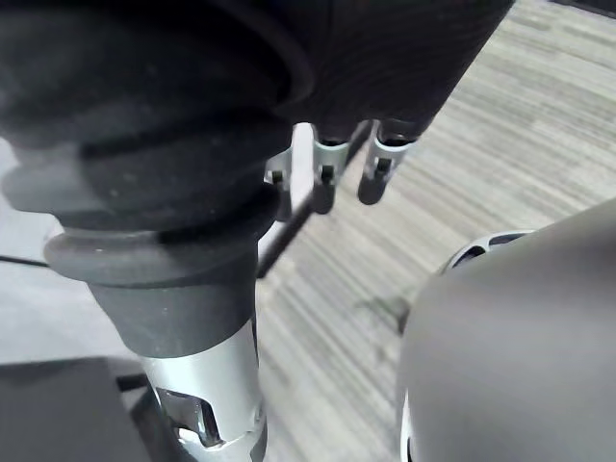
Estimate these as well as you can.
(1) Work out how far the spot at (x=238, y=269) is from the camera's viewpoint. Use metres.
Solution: 0.067 m
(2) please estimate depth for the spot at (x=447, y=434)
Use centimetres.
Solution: 17.8 cm
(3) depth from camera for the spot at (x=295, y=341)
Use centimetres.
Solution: 68.5 cm
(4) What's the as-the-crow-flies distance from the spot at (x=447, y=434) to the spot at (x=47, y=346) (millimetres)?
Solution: 580 mm
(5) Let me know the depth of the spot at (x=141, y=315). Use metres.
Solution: 0.063 m
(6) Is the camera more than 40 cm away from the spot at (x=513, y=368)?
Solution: no
